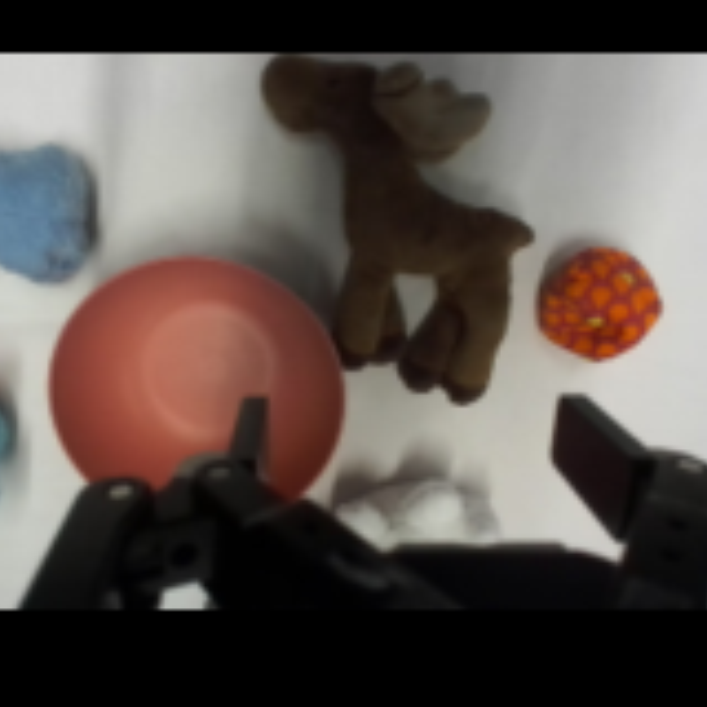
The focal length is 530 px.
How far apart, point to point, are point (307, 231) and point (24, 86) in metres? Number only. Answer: 0.191
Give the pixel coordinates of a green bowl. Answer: not in the image
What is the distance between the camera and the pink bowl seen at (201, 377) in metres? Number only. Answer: 0.368
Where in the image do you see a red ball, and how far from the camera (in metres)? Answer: (598, 302), 0.324 m
